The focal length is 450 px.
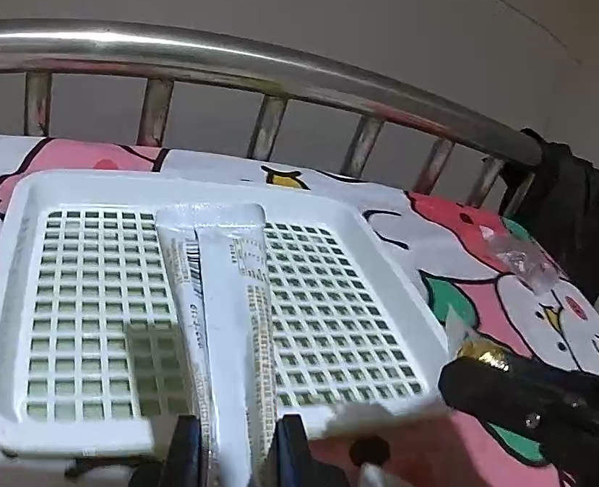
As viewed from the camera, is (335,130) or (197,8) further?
(335,130)

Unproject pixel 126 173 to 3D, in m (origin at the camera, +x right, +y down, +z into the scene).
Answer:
(-0.146, -0.064, 0.361)

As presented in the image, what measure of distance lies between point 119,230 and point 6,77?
131.5 centimetres

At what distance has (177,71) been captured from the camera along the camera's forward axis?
17.40 inches

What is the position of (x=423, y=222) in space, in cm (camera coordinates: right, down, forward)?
(15.9, -2.9, 55.9)

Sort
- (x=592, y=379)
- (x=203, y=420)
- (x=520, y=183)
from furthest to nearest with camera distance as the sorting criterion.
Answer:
(x=520, y=183), (x=592, y=379), (x=203, y=420)

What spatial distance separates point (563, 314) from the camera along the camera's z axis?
0.535 meters

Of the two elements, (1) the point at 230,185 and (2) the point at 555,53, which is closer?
(1) the point at 230,185

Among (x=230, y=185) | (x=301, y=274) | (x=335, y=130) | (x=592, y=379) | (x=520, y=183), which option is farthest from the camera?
(x=335, y=130)

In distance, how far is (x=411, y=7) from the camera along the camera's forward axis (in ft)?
4.994

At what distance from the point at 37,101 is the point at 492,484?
54.9 cm

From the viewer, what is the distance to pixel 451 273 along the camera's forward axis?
19.23 inches

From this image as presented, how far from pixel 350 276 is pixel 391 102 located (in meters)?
0.288

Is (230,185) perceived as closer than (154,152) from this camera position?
Yes

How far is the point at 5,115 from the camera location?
125.8cm

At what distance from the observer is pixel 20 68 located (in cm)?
36.5

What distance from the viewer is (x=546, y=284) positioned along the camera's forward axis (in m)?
0.552

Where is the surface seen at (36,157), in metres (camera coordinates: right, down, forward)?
(-0.261, -0.097, 0.390)

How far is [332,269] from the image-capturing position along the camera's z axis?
1.280 feet

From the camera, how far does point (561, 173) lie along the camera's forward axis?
0.744 m

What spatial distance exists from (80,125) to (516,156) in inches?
52.07

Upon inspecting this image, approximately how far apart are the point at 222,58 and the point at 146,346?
33.4 centimetres

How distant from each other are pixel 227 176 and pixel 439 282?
0.841ft
